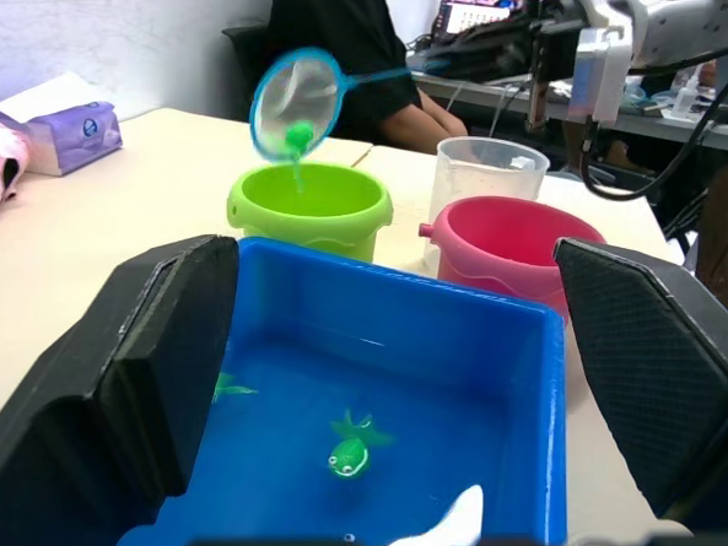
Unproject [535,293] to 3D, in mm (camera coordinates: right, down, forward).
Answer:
(98, 12, 273)

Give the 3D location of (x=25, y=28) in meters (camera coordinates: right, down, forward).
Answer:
(-0.433, -0.312, 0.621)

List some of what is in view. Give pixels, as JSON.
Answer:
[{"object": "clear cup", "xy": [481, 179]}, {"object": "person", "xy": [335, 32]}]

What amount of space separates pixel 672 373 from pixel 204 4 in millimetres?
1009

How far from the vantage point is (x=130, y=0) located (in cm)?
74.6

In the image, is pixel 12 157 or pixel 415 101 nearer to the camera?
pixel 12 157

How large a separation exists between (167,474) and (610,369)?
0.228 ft

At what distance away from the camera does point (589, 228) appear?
0.325 meters

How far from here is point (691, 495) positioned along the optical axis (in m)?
0.062

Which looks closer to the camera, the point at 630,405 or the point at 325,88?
the point at 630,405

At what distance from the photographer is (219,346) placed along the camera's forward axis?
86 mm

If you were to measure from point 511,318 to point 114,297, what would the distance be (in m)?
0.225

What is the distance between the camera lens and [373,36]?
3.477ft

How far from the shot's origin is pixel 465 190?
374 mm

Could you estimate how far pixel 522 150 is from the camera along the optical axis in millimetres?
342

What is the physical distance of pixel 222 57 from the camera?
3.087ft

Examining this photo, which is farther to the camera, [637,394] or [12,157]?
[12,157]

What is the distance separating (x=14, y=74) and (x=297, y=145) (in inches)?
19.48
